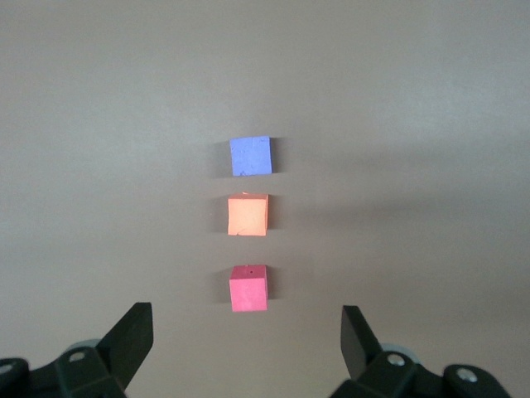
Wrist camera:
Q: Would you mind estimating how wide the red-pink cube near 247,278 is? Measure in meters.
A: 0.062 metres.
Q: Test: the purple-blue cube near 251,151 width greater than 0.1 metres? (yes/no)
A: No.
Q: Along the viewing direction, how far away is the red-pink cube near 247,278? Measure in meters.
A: 0.542 metres.
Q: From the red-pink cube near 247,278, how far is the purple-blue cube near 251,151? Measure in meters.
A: 0.211 metres.
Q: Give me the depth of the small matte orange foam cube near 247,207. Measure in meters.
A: 0.523 metres.
